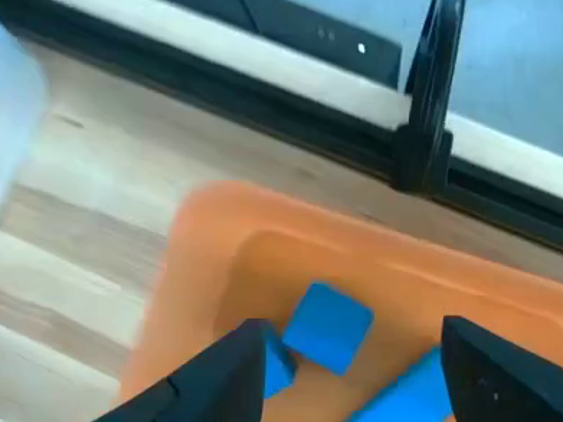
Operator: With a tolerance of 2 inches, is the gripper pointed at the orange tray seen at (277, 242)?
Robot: Yes
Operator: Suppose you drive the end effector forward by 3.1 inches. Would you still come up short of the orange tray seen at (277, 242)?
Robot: Yes
